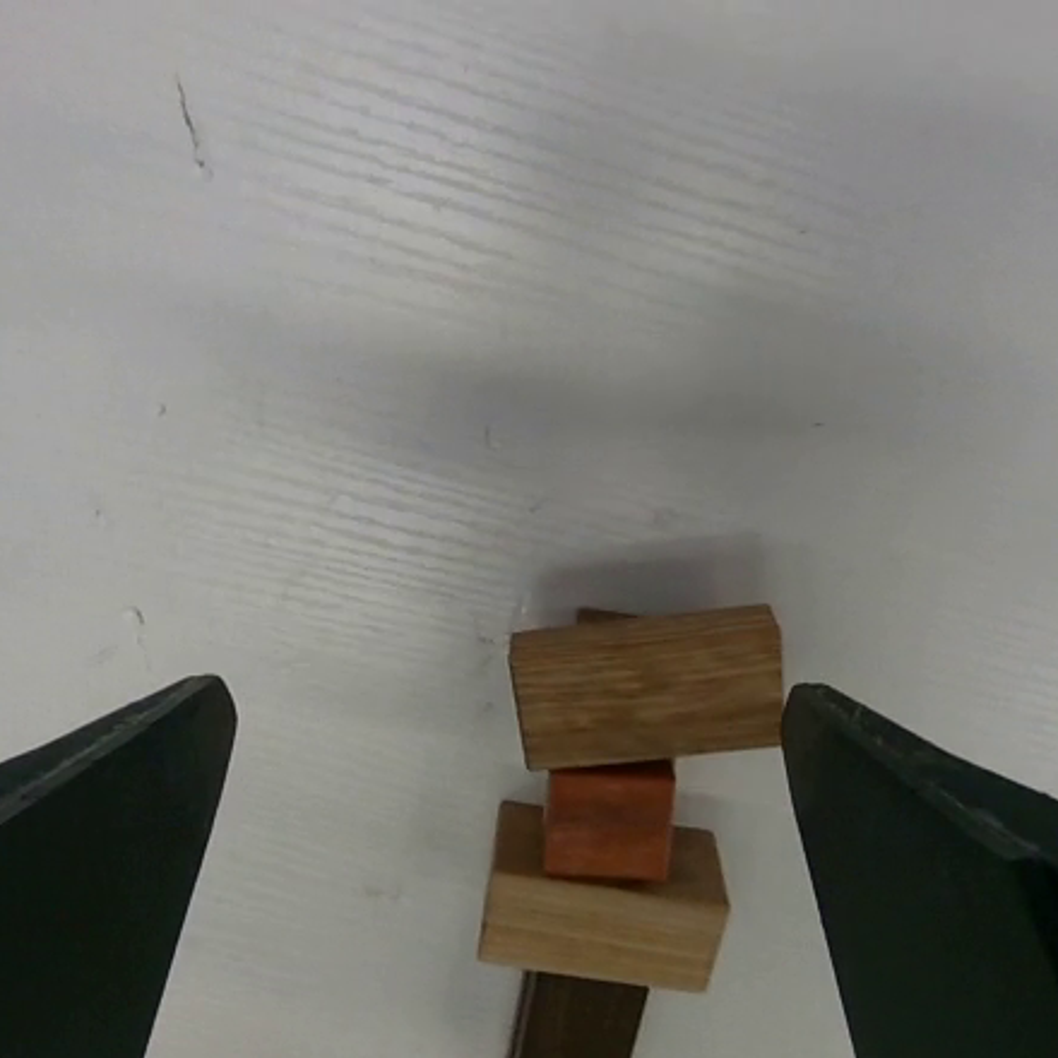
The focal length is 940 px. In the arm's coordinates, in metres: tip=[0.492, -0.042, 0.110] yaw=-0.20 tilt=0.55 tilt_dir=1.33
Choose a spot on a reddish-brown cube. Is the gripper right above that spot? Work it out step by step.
Reddish-brown cube: at (609, 823)
Going straight down, the gripper lands at: (512, 552)
Error right in the picture ≈ 0.023 m
Error up in the picture ≈ -0.058 m
Picture right, in the arm's axes = (cos(yaw), sin(yaw)) = (cos(-0.20), sin(-0.20)) = (0.980, -0.199)
Picture up, in the arm's axes = (-sin(yaw), cos(yaw)) = (0.199, 0.980)
Move = error right * picture right + error up * picture up = 0.023 * (0.980, -0.199) + (-0.058) * (0.199, 0.980) = (0.011, -0.061) m
Goal = tip + move = (0.492, -0.042) + (0.011, -0.061) = (0.503, -0.103) m
Length of the move = sqrt(0.011^2 + (-0.061)^2) = 0.062 m
Lined up (within 0.02 m)? 0.062 >= 0.02, so no
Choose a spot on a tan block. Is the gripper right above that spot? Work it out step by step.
Tan block: at (648, 688)
Going straight down, the gripper lands at: (512, 552)
Error right in the picture ≈ 0.030 m
Error up in the picture ≈ -0.022 m
Picture right, in the arm's axes = (cos(yaw), sin(yaw)) = (cos(-0.20), sin(-0.20)) = (0.980, -0.199)
Picture up, in the arm's axes = (-sin(yaw), cos(yaw)) = (0.199, 0.980)
Move = error right * picture right + error up * picture up = 0.030 * (0.980, -0.199) + (-0.022) * (0.199, 0.980) = (0.025, -0.028) m
Goal = tip + move = (0.492, -0.042) + (0.025, -0.028) = (0.517, -0.070) m
Length of the move = sqrt(0.025^2 + (-0.028)^2) = 0.038 m
Lined up (within 0.02 m)? 0.038 >= 0.02, so no
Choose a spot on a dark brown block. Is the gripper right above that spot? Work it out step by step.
Dark brown block: at (575, 1056)
Going straight down, the gripper lands at: (512, 552)
Error right in the picture ≈ 0.016 m
Error up in the picture ≈ -0.133 m
Picture right, in the arm's axes = (cos(yaw), sin(yaw)) = (cos(-0.20), sin(-0.20)) = (0.980, -0.199)
Picture up, in the arm's axes = (-sin(yaw), cos(yaw)) = (0.199, 0.980)
Move = error right * picture right + error up * picture up = 0.016 * (0.980, -0.199) + (-0.133) * (0.199, 0.980) = (-0.011, -0.134) m
Goal = tip + move = (0.492, -0.042) + (-0.011, -0.134) = (0.481, -0.176) m
Length of the move = sqrt((-0.011)^2 + (-0.134)^2) = 0.134 m
Lined up (within 0.02 m)? 0.134 >= 0.02, so no
